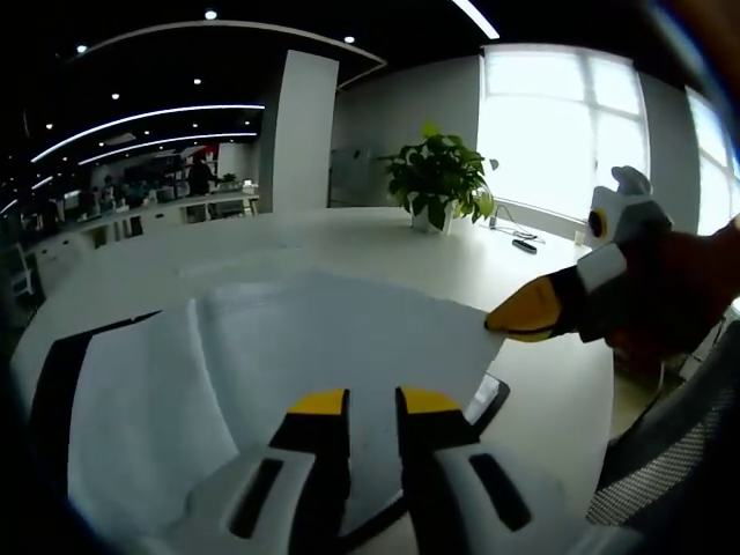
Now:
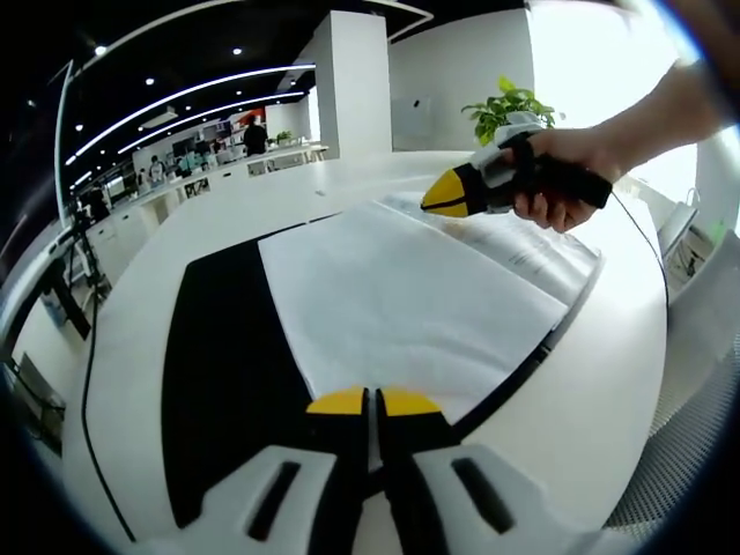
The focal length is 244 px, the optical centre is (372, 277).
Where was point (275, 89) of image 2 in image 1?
[230, 127]
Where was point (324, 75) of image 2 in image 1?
[269, 120]
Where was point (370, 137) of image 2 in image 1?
[306, 188]
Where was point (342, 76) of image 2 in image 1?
[286, 122]
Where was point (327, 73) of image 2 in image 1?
[272, 118]
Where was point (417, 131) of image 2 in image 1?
[356, 184]
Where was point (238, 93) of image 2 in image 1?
[194, 125]
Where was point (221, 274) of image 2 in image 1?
[61, 367]
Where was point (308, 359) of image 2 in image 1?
out of view
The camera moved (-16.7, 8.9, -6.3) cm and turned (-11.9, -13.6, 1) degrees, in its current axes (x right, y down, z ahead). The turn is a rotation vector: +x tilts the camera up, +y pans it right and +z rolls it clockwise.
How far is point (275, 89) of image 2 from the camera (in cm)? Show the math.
Same point in image 1: (230, 127)
Lens distortion: too large to triangulate
Depth by eye ≈ 463.1 cm
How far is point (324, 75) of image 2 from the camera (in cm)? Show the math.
Same point in image 1: (269, 120)
Lens distortion: too large to triangulate
Depth by eye ≈ 213.5 cm
